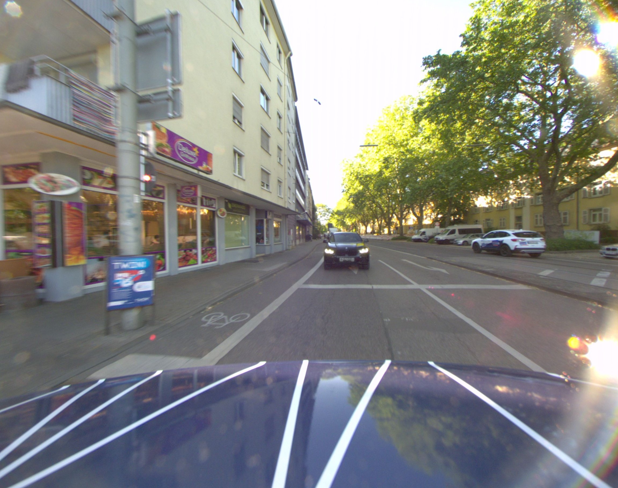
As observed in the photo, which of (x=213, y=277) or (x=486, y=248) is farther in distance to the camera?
(x=486, y=248)

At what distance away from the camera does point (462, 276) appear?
9828 millimetres

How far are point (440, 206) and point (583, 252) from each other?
35629 millimetres

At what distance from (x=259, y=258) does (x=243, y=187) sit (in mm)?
4716

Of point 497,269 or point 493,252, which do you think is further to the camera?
point 493,252

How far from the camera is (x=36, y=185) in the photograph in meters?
4.70

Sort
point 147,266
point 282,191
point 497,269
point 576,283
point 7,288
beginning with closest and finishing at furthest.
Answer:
point 147,266 → point 7,288 → point 576,283 → point 497,269 → point 282,191

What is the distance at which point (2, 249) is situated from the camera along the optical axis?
18.2 ft

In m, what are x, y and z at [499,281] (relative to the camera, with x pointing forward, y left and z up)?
(8.07, -6.18, -1.22)

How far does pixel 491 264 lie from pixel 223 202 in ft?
46.4

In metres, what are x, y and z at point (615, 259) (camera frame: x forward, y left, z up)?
(13.70, -16.86, -0.82)

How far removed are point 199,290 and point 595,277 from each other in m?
13.8

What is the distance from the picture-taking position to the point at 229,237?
43.6 feet

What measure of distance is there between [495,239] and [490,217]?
34.7 m

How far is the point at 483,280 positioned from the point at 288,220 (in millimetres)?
15893

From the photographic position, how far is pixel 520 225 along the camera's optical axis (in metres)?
37.4

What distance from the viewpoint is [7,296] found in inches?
175

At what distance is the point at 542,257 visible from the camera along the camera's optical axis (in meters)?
13.2

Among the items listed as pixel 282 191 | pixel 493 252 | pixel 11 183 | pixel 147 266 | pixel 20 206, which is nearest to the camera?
pixel 147 266

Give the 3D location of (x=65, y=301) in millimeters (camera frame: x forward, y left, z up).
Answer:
(5227, 5294, -1245)

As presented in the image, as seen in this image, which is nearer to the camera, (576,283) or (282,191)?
(576,283)

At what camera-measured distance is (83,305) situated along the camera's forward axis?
17.8 ft

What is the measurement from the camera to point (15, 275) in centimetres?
510
